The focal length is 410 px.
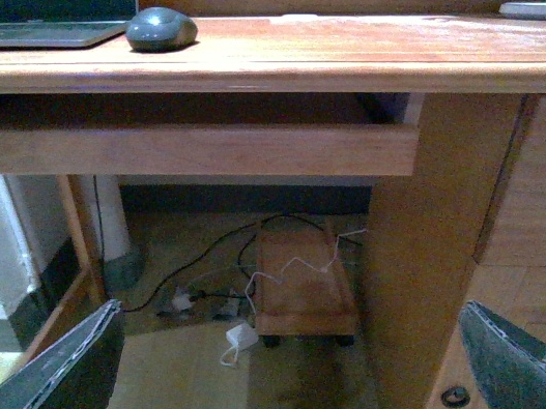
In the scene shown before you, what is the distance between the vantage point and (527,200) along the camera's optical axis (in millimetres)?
455

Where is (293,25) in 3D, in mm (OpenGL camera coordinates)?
(31, 271, -638)

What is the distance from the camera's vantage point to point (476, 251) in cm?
51.2

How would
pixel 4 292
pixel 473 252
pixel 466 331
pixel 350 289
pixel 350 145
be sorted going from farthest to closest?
pixel 350 289 > pixel 4 292 > pixel 473 252 > pixel 350 145 > pixel 466 331

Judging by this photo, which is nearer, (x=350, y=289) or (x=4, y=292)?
(x=4, y=292)

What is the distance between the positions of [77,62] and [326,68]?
235 mm

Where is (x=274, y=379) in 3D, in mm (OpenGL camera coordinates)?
(2, -445, -1027)

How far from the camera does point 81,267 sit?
1204 millimetres

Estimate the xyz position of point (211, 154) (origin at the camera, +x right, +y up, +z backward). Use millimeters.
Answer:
(-58, 47, -394)

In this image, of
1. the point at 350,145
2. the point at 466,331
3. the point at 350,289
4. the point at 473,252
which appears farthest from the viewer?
the point at 350,289

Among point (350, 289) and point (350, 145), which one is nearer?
point (350, 145)

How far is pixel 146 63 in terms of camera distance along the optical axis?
377mm

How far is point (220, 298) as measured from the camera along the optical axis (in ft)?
4.263

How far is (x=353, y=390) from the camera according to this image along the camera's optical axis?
39.20 inches

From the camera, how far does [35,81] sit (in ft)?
1.226

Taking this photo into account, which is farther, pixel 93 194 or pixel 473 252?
pixel 93 194

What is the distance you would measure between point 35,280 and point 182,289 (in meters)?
0.442

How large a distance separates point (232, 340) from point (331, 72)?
921 millimetres

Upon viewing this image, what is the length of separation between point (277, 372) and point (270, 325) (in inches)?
4.93

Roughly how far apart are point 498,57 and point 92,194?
1.059 metres

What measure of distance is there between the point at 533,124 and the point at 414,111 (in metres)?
0.120

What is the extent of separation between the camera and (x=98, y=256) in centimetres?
124.1

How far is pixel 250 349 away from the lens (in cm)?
111.7
